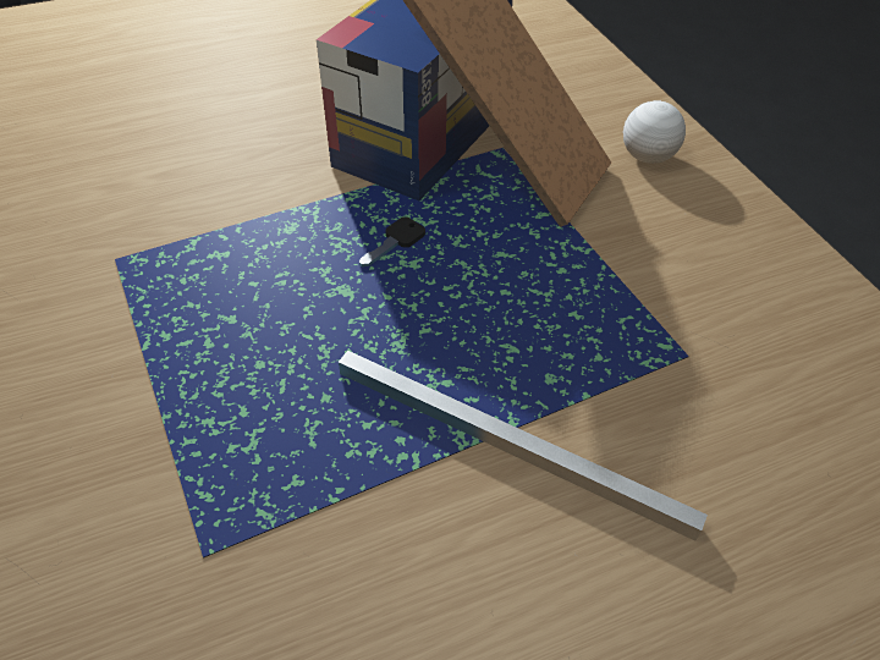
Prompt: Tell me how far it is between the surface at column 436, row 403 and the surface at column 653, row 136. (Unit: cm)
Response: 23.9 cm.

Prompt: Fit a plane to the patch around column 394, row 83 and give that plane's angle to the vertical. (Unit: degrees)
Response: 0 deg.

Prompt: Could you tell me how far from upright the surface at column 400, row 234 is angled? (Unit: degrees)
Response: 89 deg.

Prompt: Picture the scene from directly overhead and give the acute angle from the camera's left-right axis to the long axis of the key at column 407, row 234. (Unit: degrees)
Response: 48 deg.

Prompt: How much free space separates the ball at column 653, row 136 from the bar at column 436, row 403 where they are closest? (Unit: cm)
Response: 22.9 cm.

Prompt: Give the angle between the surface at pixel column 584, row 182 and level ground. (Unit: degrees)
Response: 46 deg.

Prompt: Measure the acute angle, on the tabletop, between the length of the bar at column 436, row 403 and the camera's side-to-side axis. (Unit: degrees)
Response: 29 deg.

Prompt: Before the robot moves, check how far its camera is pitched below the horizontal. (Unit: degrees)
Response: 49 deg.

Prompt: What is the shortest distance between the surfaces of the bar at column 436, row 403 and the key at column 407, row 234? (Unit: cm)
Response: 7.1 cm.

